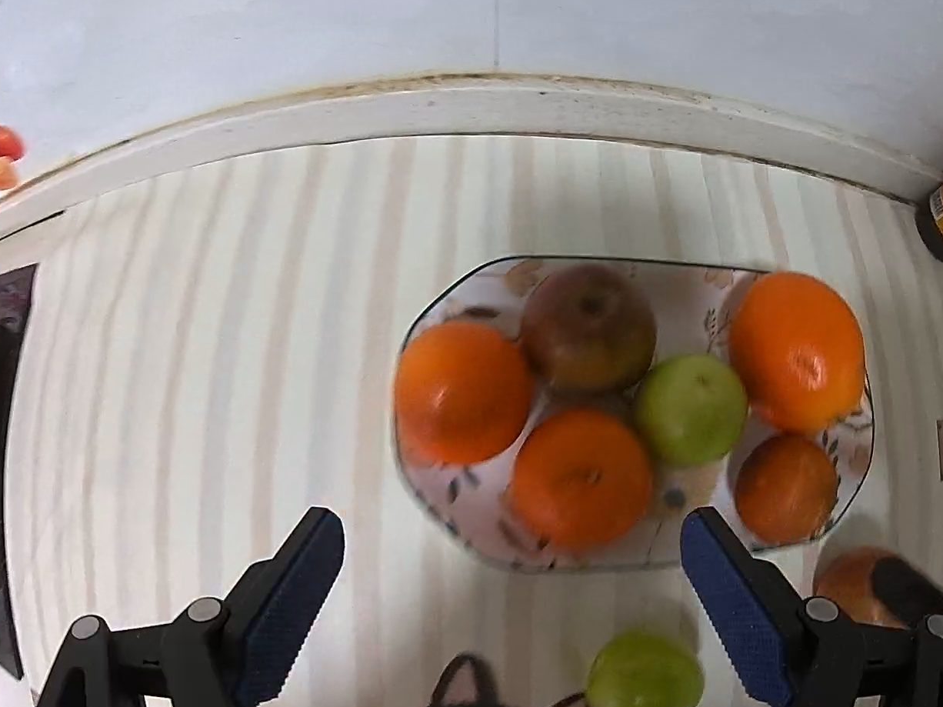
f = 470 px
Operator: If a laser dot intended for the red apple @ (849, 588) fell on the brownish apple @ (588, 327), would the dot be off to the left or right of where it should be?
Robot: left
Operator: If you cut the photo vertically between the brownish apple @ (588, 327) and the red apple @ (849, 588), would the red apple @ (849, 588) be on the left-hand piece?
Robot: no
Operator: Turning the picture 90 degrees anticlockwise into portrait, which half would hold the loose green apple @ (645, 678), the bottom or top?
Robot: top
